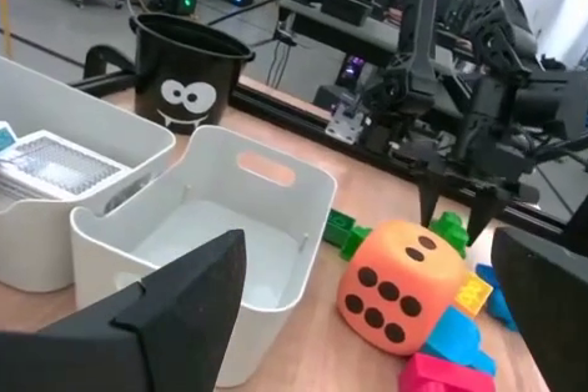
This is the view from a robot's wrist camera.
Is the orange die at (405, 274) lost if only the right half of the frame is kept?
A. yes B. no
B. no
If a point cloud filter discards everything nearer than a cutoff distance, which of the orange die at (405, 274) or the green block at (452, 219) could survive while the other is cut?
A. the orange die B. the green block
B. the green block
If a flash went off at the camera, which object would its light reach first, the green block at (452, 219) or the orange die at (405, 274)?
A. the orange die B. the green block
A. the orange die
